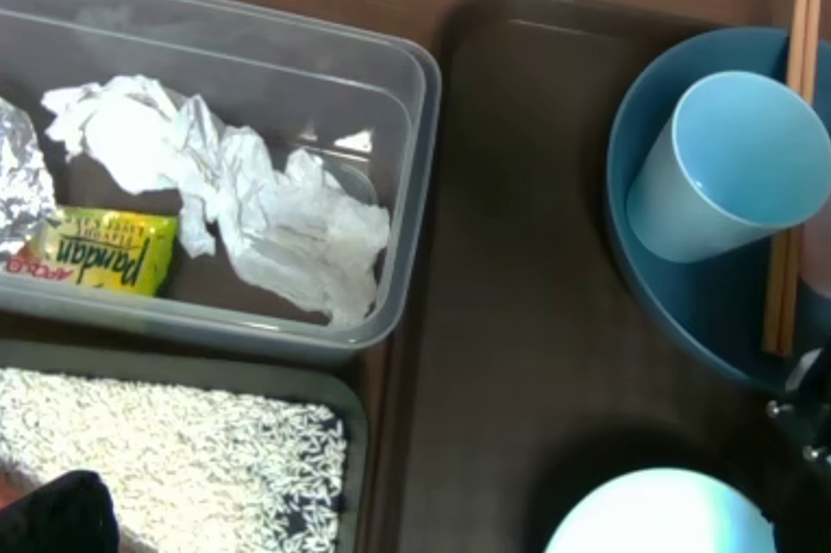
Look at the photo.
Which sideways direction, as seen in the image, moves the gripper away from the brown serving tray @ (549, 397)?
Answer: Left.
Does shifting the gripper rightward move it away from the light blue cup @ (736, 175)? Return a boolean.
Answer: False
Toward the brown serving tray @ (549, 397): must the large round blue plate @ (703, 297) shift left or right in the frame?
Answer: Left.
Considering only the image's vertical axis, to reach the brown serving tray @ (549, 397), which way does the large round blue plate @ (703, 297) need to move?
Answer: Down.
